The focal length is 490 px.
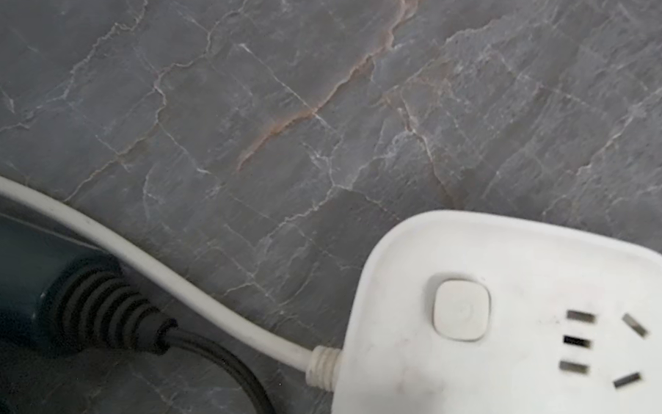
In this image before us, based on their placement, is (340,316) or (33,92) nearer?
(340,316)

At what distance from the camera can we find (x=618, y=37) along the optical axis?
0.520 feet

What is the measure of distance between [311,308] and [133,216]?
0.070 m

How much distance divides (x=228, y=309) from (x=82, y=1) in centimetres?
12.2

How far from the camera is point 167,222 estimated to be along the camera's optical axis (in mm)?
186

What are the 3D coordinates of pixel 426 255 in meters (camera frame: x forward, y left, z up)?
(0.131, -0.026, -0.013)

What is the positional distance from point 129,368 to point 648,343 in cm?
16.3

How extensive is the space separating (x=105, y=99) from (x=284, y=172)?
0.070 m

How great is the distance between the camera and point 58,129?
20.3 centimetres

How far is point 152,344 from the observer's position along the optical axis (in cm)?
15.8

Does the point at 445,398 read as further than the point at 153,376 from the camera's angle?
No

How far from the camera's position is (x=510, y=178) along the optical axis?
0.159 m

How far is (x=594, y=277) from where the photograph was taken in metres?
0.119

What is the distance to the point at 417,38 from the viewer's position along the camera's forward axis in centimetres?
17.6

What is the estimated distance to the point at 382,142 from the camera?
0.565 feet

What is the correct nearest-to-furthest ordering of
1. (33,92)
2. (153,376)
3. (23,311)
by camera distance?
(23,311), (153,376), (33,92)

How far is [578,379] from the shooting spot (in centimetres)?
11.5

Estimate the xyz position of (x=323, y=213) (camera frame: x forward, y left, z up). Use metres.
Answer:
(0.173, 0.001, -0.003)

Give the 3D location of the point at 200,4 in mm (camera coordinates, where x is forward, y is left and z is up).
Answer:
(199, 44, 67)

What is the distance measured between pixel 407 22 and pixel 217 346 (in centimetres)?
12.1

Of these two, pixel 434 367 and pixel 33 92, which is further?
pixel 33 92

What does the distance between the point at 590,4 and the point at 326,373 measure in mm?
146

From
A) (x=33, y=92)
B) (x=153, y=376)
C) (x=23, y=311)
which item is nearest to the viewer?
(x=23, y=311)
